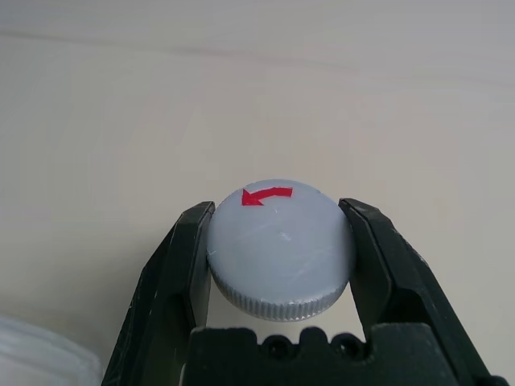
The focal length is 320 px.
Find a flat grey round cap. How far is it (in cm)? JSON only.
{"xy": [280, 252], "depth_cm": 10.3}
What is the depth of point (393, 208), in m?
0.220
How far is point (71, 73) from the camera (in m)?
0.373
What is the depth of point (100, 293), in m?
0.184
